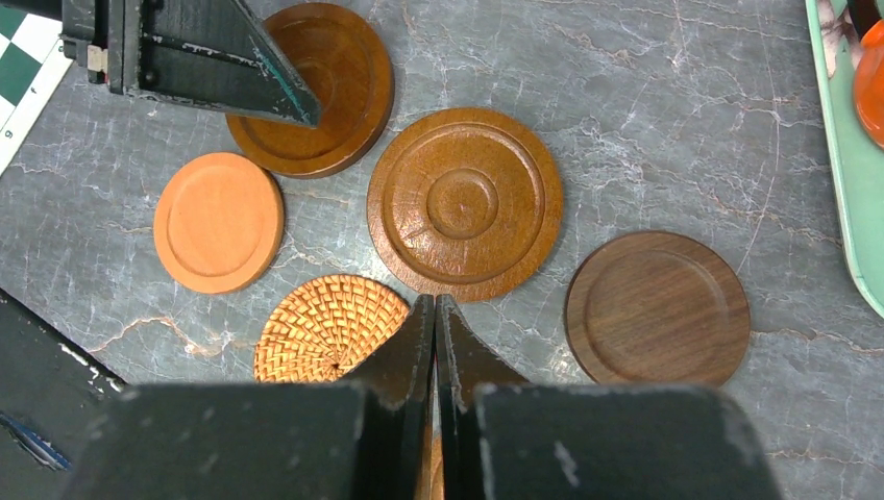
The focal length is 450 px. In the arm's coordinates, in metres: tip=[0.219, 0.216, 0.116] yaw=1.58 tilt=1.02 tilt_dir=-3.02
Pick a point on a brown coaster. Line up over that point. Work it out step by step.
Brown coaster: at (465, 188)
Going straight down, the gripper lands at: (473, 304)
Gap right in the image ≈ -0.003 m
Gap up in the image ≈ 0.066 m
Image right, in the arm's axes = (cos(yaw), sin(yaw)) = (cos(1.58), sin(1.58)) = (-0.009, 1.000)
Image up, in the arm's axes = (-sin(yaw), cos(yaw)) = (-1.000, -0.009)
Move = gap right × image right + gap up × image up = -0.003 × (-0.009, 1.000) + 0.066 × (-1.000, -0.009) = (-0.066, -0.004) m
New position = tip + move = (0.219, 0.216) + (-0.066, -0.004) = (0.153, 0.212) m
Distance to move = √((-0.066)² + (-0.004)²) = 0.066 m
Lined up to begin with (within 0.02 m)? 0.066 ≥ 0.02, so no
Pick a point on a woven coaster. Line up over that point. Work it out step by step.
Woven coaster: at (339, 317)
Going straight down, the gripper lands at: (473, 304)
Gap right in the image ≈ -0.078 m
Gap up in the image ≈ -0.007 m
Image right, in the arm's axes = (cos(yaw), sin(yaw)) = (cos(1.58), sin(1.58)) = (-0.009, 1.000)
Image up, in the arm's axes = (-sin(yaw), cos(yaw)) = (-1.000, -0.009)
Move = gap right × image right + gap up × image up = -0.078 × (-0.009, 1.000) + (-0.007) × (-1.000, -0.009) = (0.008, -0.078) m
New position = tip + move = (0.219, 0.216) + (0.008, -0.078) = (0.227, 0.138) m
Distance to move = √(0.008² + (-0.078)²) = 0.078 m
Lined up to begin with (within 0.02 m)? 0.078 ≥ 0.02, so no
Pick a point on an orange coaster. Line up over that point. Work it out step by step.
Orange coaster: at (219, 207)
Going straight down, the gripper lands at: (473, 304)
Gap right in the image ≈ -0.158 m
Gap up in the image ≈ 0.061 m
Image right, in the arm's axes = (cos(yaw), sin(yaw)) = (cos(1.58), sin(1.58)) = (-0.009, 1.000)
Image up, in the arm's axes = (-sin(yaw), cos(yaw)) = (-1.000, -0.009)
Move = gap right × image right + gap up × image up = -0.158 × (-0.009, 1.000) + 0.061 × (-1.000, -0.009) = (-0.060, -0.159) m
New position = tip + move = (0.219, 0.216) + (-0.060, -0.159) = (0.159, 0.057) m
Distance to move = √((-0.060)² + (-0.159)²) = 0.170 m
Lined up to begin with (within 0.02 m)? 0.170 ≥ 0.02, so no
